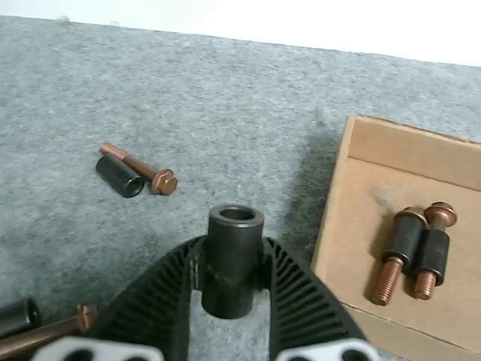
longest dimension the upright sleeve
Approximately 41 mm.
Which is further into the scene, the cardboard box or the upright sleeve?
I'd go with the cardboard box.
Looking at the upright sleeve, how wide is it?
Something like 22 mm.
